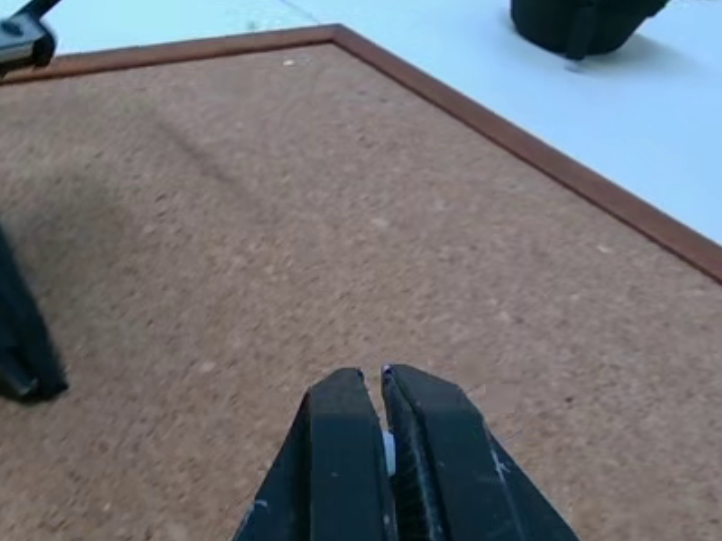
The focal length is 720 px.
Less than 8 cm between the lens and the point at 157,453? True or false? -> False.
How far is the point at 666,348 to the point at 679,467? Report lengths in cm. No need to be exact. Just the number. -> 4
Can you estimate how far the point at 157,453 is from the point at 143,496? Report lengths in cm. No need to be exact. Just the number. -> 1
